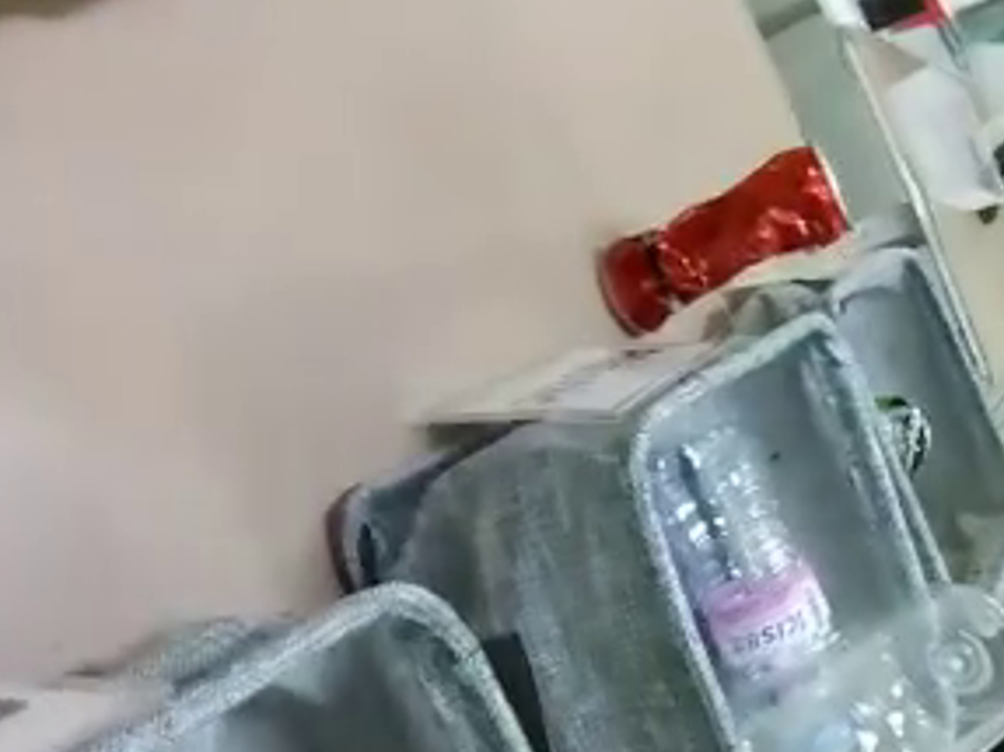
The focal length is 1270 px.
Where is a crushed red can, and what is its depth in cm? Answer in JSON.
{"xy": [785, 208], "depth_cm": 59.7}
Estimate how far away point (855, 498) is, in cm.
63.4
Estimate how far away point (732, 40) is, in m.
0.940
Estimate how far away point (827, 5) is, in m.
1.755
